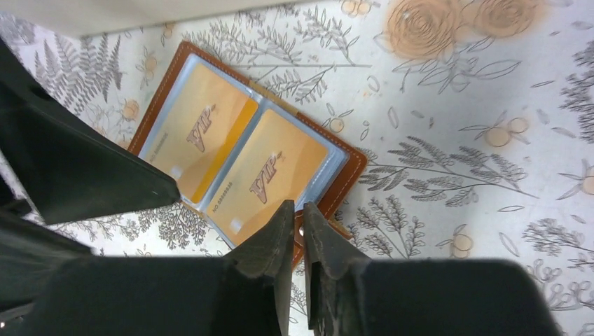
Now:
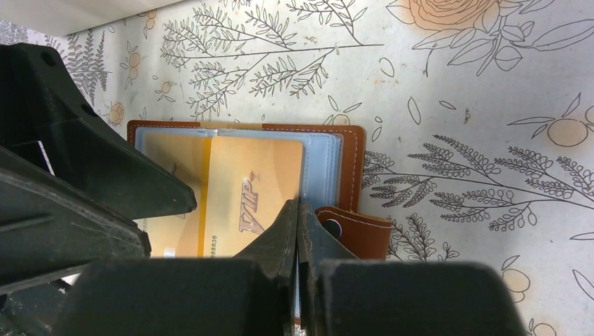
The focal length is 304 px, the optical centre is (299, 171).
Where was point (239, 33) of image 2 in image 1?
[252, 48]
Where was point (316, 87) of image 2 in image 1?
[317, 96]
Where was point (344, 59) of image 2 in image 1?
[340, 75]
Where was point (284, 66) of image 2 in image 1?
[290, 78]
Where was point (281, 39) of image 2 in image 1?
[289, 56]
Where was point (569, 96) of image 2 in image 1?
[499, 111]
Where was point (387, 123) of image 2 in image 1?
[373, 126]
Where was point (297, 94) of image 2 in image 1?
[301, 100]
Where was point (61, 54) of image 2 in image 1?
[73, 53]
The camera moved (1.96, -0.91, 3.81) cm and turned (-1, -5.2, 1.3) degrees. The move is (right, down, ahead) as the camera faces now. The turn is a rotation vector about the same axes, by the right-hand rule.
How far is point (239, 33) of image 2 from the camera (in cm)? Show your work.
In image 1: (252, 48)
Lens distortion: small
Corrected for the turn = (252, 48) rotated by (1, 5.2, -1.3) degrees = (277, 44)
Shift in x = 277 − 239 = 38 px
Pixels from centre = 277 − 299 = -22 px
Depth = (focal length × move right − pixels from centre × move ahead) / shift = (304 × 1.96 − (-22) × 3.81) / 38 = (595.84 − (-83.82)) / 38 = 679.66 / 38 = 17.9 cm
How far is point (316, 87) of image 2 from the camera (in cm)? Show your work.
In image 1: (317, 96)
Lens distortion: small
Corrected for the turn = (317, 96) rotated by (1, 5.2, -1.3) degrees = (343, 89)
Shift in x = 343 − 316 = 27 px
Pixels from centre = 343 − 299 = 44 px
Depth = (focal length × move right − pixels from centre × move ahead) / shift = (304 × 1.96 − 44 × 3.81) / 27 = (595.84 − 167.64) / 27 = 428.2 / 27 = 15.9 cm
